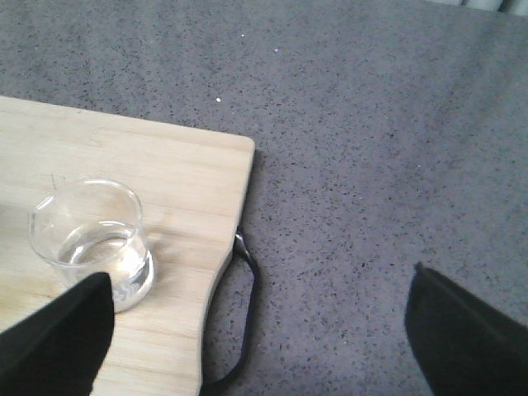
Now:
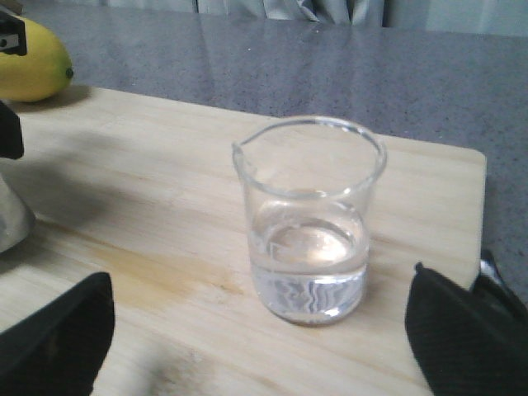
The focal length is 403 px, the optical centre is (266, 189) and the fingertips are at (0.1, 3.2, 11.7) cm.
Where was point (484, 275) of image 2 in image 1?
[237, 246]
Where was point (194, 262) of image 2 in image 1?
[22, 279]
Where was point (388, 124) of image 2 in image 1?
[193, 101]
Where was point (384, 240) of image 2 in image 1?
[171, 233]
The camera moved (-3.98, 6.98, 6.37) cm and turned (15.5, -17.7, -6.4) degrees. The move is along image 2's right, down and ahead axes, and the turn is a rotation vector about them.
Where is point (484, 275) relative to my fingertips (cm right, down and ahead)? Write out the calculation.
Same point in image 1: (237, 246)
Lens distortion: small
Corrected for the turn = (237, 246) rotated by (-15.5, 17.7, 6.4) degrees = (353, 372)
Shift in x = 353 − 484 = -131 px
Pixels from centre = 353 − 266 = 87 px
Depth = (focal length × move right − pixels from centre × move ahead) / shift = (403 × (-3.98) − 87 × 6.37) / (-131) = (-1603.94 − 554.19) / (-131) = -2158.13 / (-131) = 16.5 cm
Right of the camera = (x − centre x) × depth / focal length = (484 − 266) × 16.5 / 403 = 8.9 cm
Down from the camera = (y − centre y) × depth / focal length = (275 − 189) × 16.5 / 403 = 3.5 cm
From the fingertips = (right, down, depth) − fingertips = (8.9, 3.5, 16.5) − (0.1, 3.2, 11.7) = (8.8, 0.3, 4.8) cm
Would the fingertips close on that exact spot? no
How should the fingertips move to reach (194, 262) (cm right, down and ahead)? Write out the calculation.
Same point in image 1: (22, 279)
Lens distortion: small
Corrected for the turn = (22, 279) rotated by (-15.5, 17.7, 6.4) degrees = (143, 362)
Shift in y = 362 − 262 = 100 px
Pixels from centre = 362 − 189 = 173 px
Depth = (focal length × move down − pixels from centre × move ahead) / shift = (403 × 6.98 − 173 × 6.37) / 100 = (2812.94 − 1102.01) / 100 = 1710.93 / 100 = 17.1 cm
Right of the camera = (x − centre x) × depth / focal length = (194 − 266) × 17.1 / 403 = -3.1 cm
Down from the camera = (y − centre y) × depth / focal length = (262 − 189) × 17.1 / 403 = 3.1 cm
From the fingertips = (right, down, depth) − fingertips = (-3.1, 3.1, 17.1) − (0.1, 3.2, 11.7) = (-3.2, -0.1, 5.4) cm
Would the fingertips close on that exact spot? no
